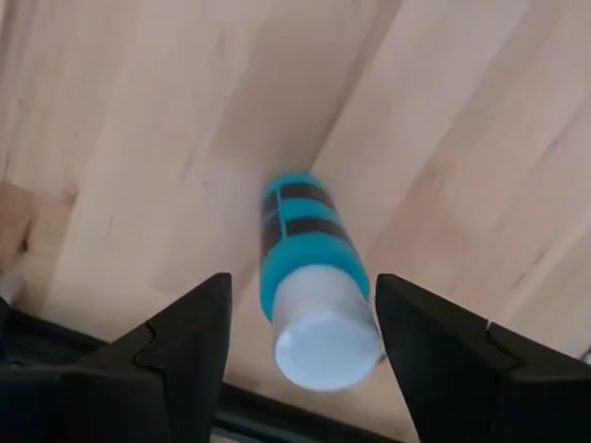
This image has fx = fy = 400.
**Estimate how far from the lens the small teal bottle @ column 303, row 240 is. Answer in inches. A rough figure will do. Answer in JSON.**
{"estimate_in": 5}

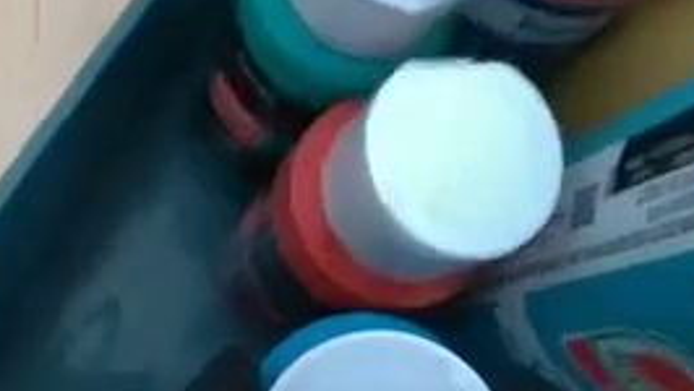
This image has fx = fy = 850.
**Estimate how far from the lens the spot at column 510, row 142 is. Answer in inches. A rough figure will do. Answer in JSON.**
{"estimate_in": 4}

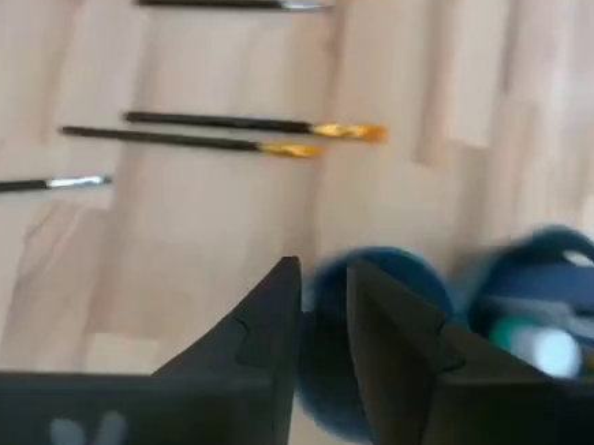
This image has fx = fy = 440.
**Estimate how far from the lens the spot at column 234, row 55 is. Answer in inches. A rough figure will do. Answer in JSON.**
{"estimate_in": 12}

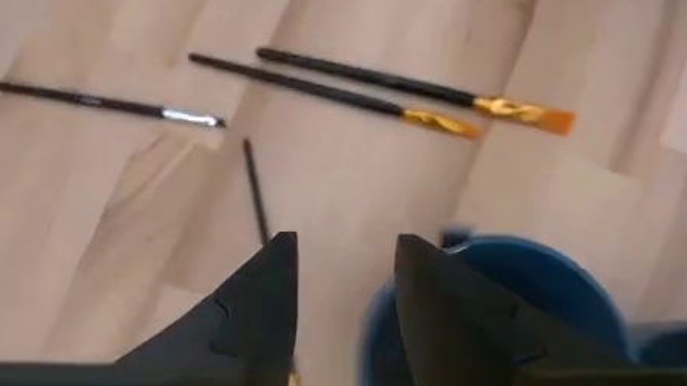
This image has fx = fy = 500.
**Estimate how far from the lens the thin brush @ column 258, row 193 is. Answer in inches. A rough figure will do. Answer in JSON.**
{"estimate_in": 11}

